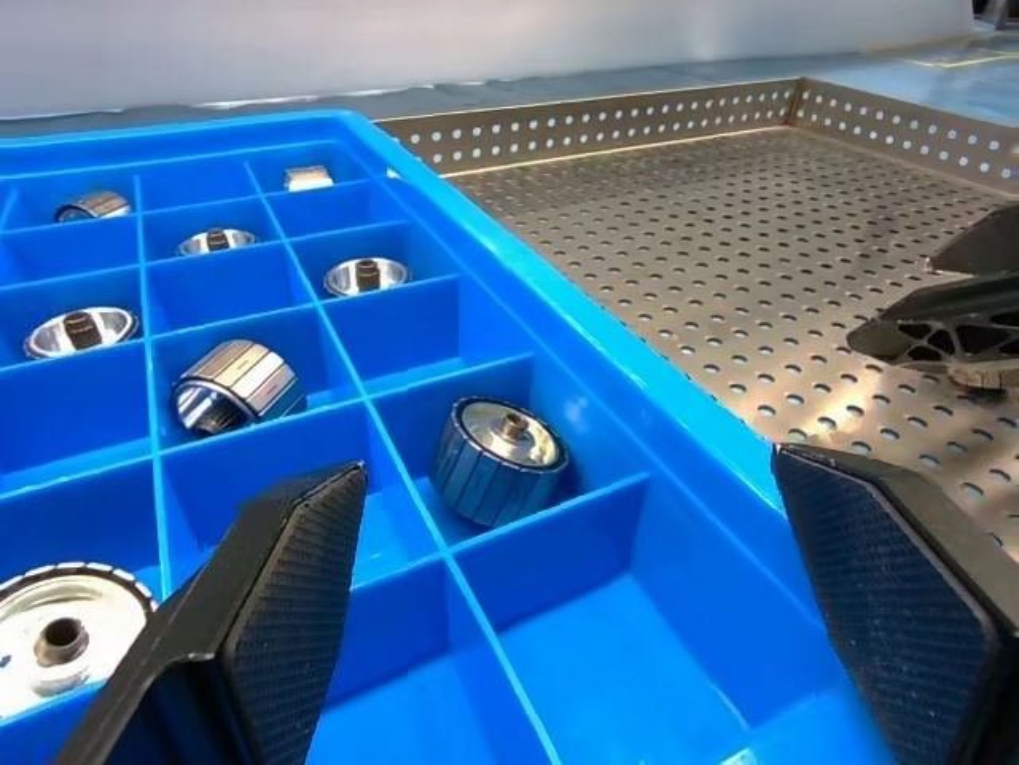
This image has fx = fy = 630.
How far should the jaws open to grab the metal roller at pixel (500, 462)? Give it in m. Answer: Just about 0.036 metres.
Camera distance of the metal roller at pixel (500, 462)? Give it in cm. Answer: About 17.5 centimetres from the camera.
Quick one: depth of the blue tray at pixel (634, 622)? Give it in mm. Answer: 170 millimetres.
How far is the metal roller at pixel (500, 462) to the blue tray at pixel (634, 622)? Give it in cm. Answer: It comes to 5.6 centimetres.
